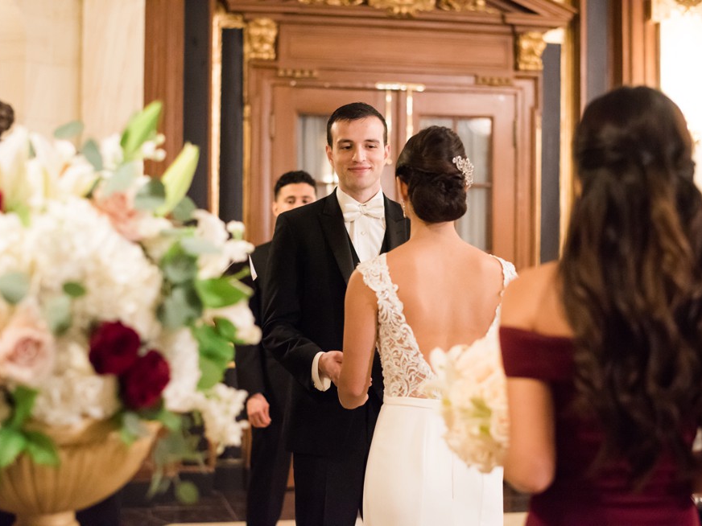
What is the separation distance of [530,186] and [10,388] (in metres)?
6.03

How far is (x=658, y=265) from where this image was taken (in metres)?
1.47

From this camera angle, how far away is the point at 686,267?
146cm

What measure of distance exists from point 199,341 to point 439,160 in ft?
3.79

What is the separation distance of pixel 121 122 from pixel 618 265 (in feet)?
16.7

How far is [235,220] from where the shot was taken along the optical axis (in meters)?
6.70

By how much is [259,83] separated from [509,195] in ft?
6.67

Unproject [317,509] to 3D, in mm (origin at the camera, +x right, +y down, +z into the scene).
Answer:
(-105, 773, 2956)

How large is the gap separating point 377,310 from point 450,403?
0.83 meters

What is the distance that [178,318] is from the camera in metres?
1.49

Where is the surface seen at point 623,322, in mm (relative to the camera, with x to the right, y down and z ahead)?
(429, 93, 1485)

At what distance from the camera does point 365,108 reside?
11.1 ft

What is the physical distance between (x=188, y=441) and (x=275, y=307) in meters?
1.63

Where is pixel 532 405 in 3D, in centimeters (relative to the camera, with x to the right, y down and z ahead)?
(30, 24, 155)

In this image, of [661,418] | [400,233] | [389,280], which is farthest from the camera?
[400,233]

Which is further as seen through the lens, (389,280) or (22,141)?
(389,280)

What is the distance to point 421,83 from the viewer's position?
6.96 metres

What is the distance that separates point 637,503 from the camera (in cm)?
161

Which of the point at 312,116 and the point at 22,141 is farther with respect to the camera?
the point at 312,116

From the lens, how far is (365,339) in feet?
8.38

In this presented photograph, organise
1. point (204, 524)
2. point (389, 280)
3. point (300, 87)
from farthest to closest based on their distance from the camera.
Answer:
point (300, 87), point (204, 524), point (389, 280)

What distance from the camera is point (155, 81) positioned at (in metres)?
6.40

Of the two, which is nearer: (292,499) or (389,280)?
(389,280)
